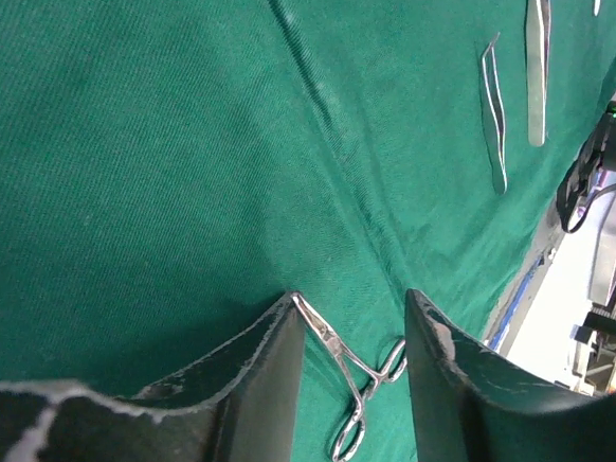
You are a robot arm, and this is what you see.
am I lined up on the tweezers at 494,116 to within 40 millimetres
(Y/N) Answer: N
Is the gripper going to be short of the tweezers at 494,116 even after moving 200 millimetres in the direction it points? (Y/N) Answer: N
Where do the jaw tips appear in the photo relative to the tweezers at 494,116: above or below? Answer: below
